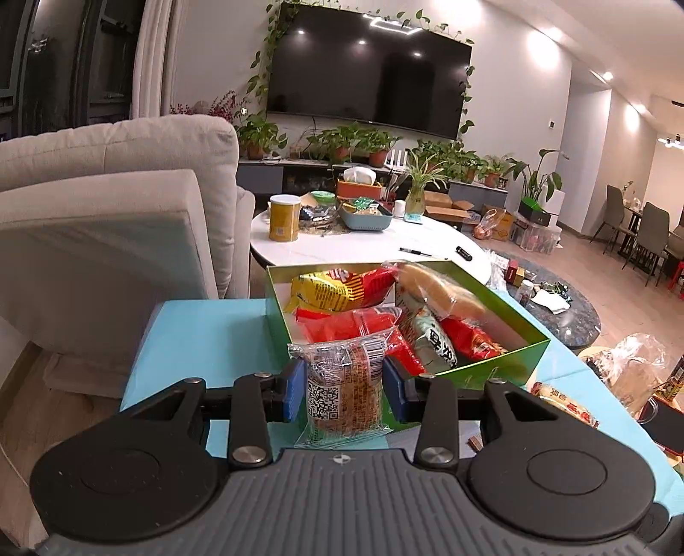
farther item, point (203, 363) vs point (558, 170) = point (558, 170)
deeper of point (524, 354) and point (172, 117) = point (172, 117)
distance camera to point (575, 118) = 298.7 centimetres
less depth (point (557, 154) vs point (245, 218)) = point (245, 218)
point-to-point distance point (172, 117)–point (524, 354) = 56.2 centimetres
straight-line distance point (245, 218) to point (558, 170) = 439.6 centimetres
